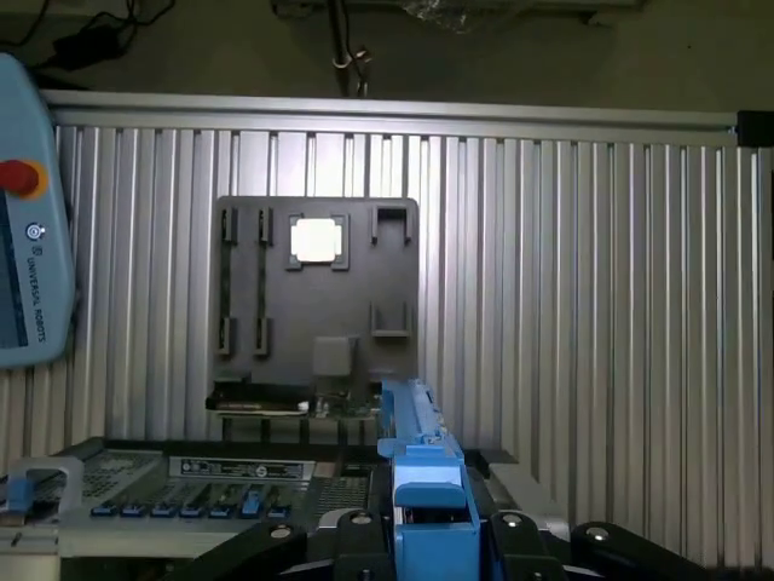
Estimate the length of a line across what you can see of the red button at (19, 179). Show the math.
Physical size ≈ 3.0 cm
Endpoints: (19, 161), (19, 195)
Size in pixels = 195 - 161 = 34 px
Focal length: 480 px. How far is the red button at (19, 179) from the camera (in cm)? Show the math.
Distance = focal length * physical size / size in pixels = 480 * 3.0 / 34 = 42.4 cm
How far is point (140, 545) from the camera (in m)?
0.31
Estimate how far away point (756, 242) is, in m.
0.51
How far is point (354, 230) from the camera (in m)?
0.48
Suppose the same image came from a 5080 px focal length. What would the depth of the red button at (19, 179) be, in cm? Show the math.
Distance = focal length * physical size / size in pixels = 5080 * 3.0 / 34 = 448.2 cm
